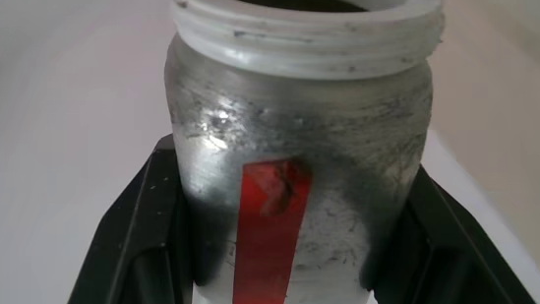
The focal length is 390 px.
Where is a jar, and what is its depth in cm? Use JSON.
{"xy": [301, 144], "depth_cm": 5.5}
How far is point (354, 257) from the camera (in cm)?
6.6
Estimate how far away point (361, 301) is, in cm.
7.8
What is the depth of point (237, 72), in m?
0.055
